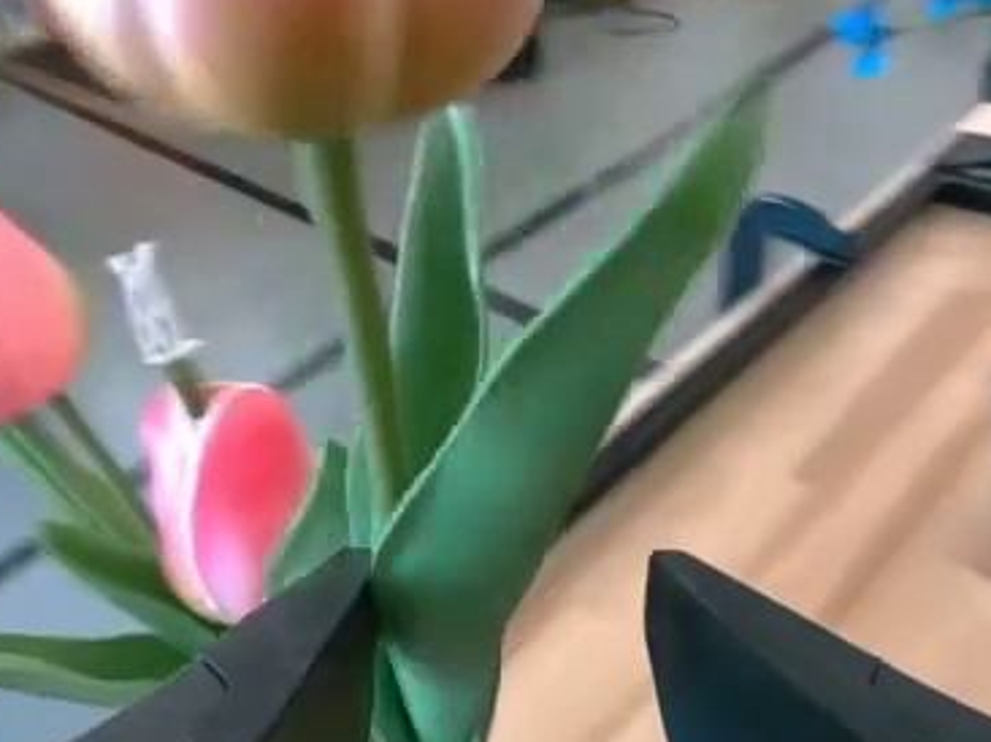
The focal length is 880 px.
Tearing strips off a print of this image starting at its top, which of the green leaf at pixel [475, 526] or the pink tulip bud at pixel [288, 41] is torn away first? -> The pink tulip bud
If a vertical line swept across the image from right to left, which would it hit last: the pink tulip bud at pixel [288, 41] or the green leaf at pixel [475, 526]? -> The pink tulip bud
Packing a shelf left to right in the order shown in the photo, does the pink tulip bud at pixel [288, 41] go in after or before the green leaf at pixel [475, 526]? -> Before
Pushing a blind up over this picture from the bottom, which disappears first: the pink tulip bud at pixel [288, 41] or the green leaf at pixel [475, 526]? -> The green leaf
